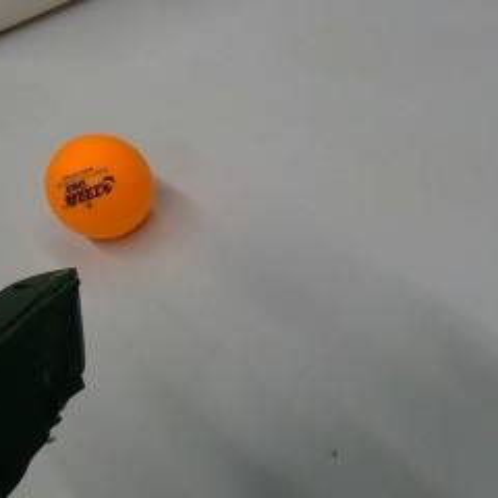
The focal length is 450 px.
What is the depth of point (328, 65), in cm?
25.0
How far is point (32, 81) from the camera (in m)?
0.265
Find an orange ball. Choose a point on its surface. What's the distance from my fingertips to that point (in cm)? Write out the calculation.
Where the fingertips would meet: at (292, 275), depth ≈ 11.2 cm
Orange ball: at (100, 179), depth ≈ 15.7 cm
Ahead = object depth - fingertip depth = 15.7 - 11.2 = 4.5 cm
Right of the fingertips ≈ -6.3 cm
Down from the fingertips ≈ -3.1 cm
Distance = √(ahead² + right² + down²) = √(4.5² + (-6.3)² + (-3.1)²) = 8.3 cm
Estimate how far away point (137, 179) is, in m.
0.166
